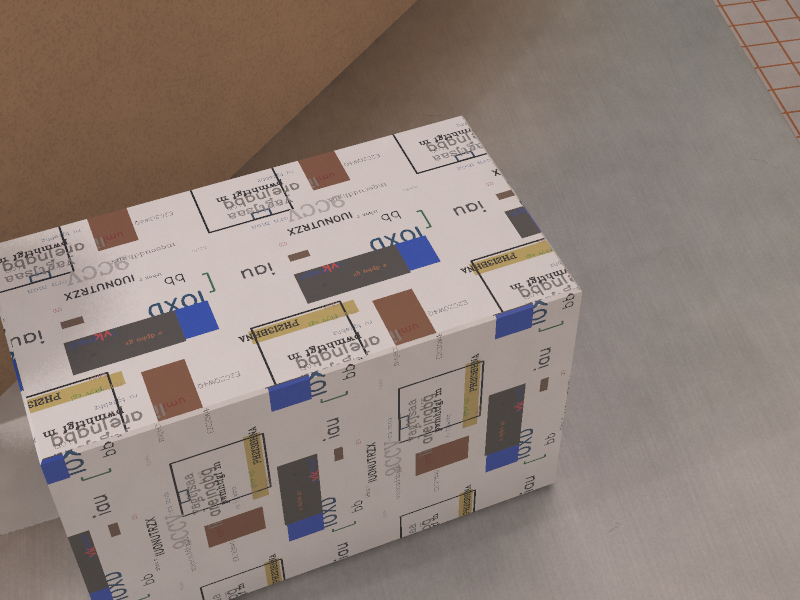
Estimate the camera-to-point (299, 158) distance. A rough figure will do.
18 inches

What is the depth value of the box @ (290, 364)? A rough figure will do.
11 inches

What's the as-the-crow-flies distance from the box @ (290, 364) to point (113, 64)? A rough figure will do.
5 inches

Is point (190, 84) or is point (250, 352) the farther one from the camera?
point (190, 84)

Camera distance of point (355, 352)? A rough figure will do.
11 inches

